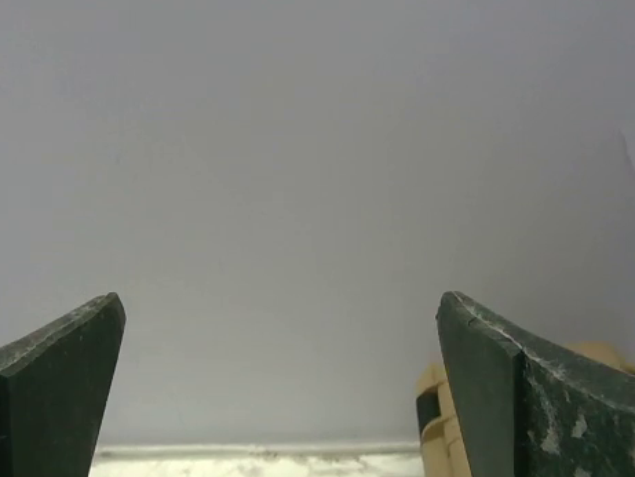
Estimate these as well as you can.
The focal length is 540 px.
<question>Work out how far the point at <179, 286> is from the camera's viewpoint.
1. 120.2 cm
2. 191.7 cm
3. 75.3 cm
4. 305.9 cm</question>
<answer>3</answer>
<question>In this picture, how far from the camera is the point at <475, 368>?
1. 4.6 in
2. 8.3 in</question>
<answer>1</answer>
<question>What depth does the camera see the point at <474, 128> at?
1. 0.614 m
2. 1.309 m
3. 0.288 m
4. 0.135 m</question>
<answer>1</answer>
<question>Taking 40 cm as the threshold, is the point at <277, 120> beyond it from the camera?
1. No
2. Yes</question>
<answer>2</answer>
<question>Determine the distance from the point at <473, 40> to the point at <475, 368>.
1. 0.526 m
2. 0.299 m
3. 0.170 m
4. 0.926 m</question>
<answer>1</answer>
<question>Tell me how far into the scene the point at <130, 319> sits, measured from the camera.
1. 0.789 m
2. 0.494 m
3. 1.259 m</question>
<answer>1</answer>
